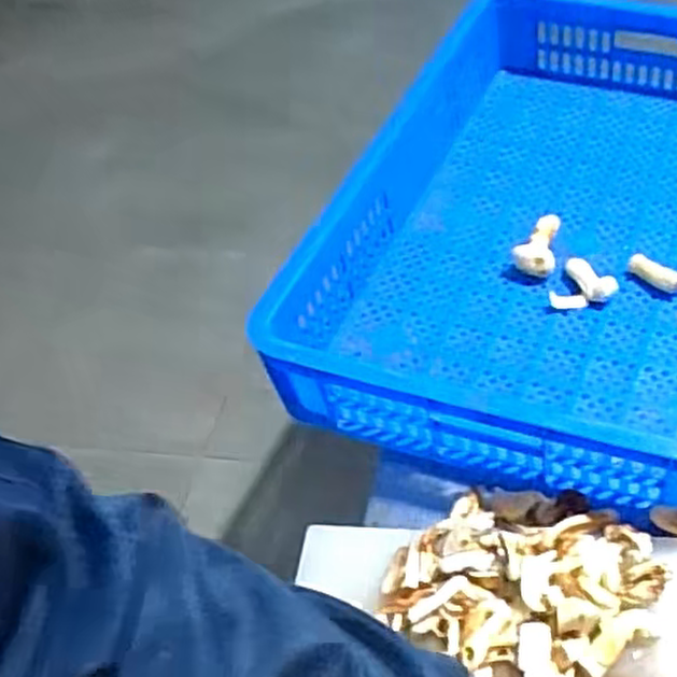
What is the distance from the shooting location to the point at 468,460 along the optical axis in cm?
63.8

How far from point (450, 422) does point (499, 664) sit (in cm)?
19.0

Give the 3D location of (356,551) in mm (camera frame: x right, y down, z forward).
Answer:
(16, 165, 602)

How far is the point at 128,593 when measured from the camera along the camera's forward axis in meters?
0.352

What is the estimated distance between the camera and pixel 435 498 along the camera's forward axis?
0.634 m

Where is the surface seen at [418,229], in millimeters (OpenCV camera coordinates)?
(88, -107, 826)

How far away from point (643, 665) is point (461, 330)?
13.87 inches

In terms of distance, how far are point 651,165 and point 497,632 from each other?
1.812ft

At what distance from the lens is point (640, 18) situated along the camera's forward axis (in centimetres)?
85.7

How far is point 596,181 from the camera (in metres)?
0.832

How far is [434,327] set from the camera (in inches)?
29.39

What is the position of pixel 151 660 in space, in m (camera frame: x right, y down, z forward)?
(-0.077, 0.140, 0.350)

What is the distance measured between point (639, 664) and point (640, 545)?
84mm

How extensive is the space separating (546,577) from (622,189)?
1.539ft

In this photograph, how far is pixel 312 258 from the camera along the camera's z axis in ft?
2.333

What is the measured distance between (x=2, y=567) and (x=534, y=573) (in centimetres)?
34.0

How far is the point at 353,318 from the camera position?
2.513 feet

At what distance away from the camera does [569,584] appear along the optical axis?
0.505m
